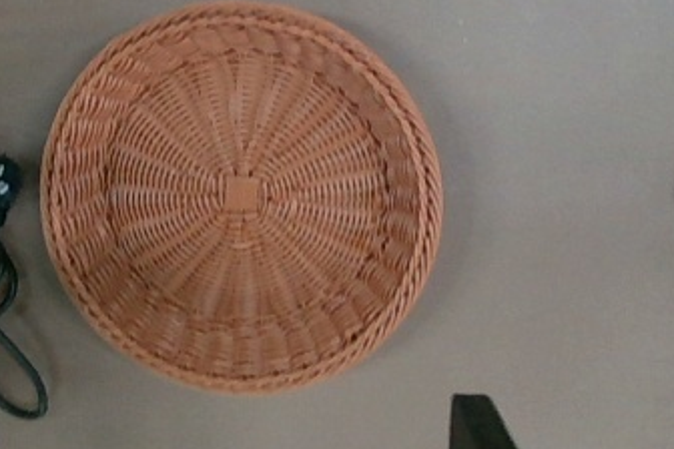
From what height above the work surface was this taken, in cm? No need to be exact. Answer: The camera is at 60cm.
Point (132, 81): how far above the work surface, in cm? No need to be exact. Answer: Its height is 3cm.
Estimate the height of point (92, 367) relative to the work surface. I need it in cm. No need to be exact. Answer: It's 0cm up.
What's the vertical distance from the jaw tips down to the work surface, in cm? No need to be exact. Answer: I'd estimate 45cm.
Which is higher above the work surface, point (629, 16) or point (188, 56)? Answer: Point (188, 56) is higher.
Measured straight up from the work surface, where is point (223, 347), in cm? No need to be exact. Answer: It's 3cm up.
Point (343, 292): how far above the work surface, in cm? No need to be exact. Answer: Its height is 2cm.
